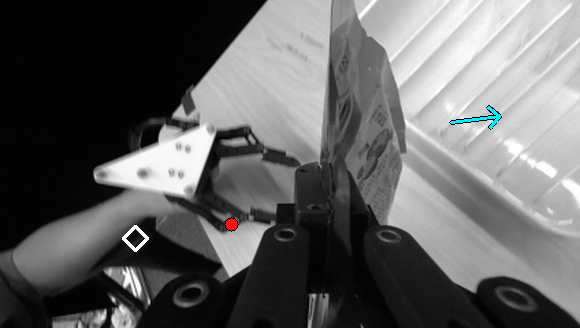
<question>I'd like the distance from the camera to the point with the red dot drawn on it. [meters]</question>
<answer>approximately 0.305m</answer>
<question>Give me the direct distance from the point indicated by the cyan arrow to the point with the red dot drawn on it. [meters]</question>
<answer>approximately 0.273m</answer>
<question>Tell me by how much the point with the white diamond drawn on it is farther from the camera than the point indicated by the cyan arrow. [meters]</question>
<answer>approximately 0.165m</answer>
